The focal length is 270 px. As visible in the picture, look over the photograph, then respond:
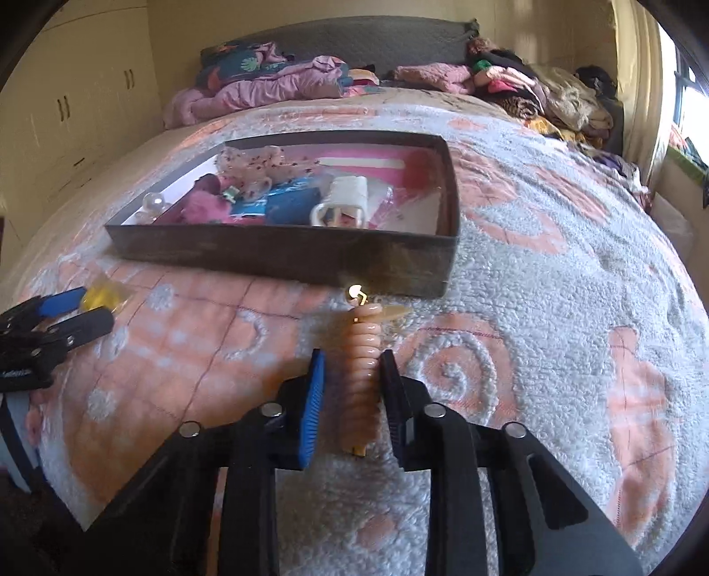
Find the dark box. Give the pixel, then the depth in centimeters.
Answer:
(266, 252), 14.6 centimeters

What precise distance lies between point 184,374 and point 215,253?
7.7 cm

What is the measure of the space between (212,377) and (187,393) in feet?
0.057

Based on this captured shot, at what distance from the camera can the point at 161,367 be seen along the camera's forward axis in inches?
4.83

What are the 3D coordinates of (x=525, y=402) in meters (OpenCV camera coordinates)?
(0.078, 0.050, 0.098)

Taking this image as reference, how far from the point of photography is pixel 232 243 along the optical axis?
0.479 feet

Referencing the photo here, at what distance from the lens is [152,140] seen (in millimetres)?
1016

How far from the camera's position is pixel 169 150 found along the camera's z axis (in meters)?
0.611

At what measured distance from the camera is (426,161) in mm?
276

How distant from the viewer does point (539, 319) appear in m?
0.125

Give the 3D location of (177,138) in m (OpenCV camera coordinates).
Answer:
(-0.720, -0.629, 0.813)

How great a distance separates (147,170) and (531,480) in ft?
2.465

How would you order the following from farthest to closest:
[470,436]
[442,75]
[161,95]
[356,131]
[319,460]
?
[161,95] > [442,75] > [356,131] > [319,460] > [470,436]

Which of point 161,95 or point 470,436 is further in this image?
point 161,95

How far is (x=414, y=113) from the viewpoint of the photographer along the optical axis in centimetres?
53.6

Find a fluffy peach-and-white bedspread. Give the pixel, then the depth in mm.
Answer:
(509, 274), 148 mm

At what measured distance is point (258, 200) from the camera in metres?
0.228

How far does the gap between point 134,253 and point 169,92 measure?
295.6 cm

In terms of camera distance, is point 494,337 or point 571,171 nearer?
point 494,337
